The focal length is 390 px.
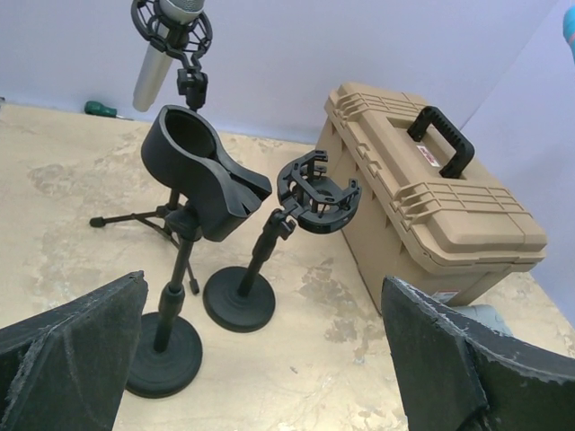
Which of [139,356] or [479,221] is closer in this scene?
[139,356]

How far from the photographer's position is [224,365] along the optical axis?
19.81 inches

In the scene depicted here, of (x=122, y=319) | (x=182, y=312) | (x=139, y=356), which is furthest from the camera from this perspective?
(x=182, y=312)

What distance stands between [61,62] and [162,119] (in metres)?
0.612

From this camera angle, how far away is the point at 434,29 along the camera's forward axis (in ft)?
2.858

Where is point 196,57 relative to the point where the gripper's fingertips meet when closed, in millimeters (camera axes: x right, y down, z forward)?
(-97, -209, 300)

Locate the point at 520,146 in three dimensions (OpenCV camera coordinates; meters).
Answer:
(0.586, -0.173, 0.967)

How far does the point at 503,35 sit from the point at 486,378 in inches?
43.10

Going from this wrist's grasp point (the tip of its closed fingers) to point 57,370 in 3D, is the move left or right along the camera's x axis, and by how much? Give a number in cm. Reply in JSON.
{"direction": "left", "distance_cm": 4.4}

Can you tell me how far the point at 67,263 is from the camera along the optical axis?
0.528 meters

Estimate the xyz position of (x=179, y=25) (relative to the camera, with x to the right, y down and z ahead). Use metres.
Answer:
(-0.121, -0.212, 0.429)

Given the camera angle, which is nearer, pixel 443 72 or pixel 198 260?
pixel 198 260

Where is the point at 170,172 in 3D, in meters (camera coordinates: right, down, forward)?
(-0.083, -0.030, 0.272)

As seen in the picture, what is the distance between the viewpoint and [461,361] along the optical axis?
0.269ft

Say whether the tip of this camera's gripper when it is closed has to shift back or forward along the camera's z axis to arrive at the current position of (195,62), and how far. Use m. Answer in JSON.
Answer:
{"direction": "forward", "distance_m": 0.298}

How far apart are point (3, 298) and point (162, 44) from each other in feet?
1.190

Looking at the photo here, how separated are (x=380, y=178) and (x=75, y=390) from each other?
0.564 m

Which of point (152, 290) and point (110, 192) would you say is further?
point (110, 192)

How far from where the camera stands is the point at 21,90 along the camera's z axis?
73.5 centimetres

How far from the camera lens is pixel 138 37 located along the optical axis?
72.2 cm

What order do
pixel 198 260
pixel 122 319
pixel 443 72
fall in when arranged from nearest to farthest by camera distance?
pixel 122 319, pixel 198 260, pixel 443 72

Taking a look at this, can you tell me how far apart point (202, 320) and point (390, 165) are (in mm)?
373

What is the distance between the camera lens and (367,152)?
655 mm

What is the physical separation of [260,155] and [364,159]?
291mm

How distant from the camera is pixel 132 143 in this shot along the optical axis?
752mm

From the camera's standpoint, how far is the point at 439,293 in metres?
0.627

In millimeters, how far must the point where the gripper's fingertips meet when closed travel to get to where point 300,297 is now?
490
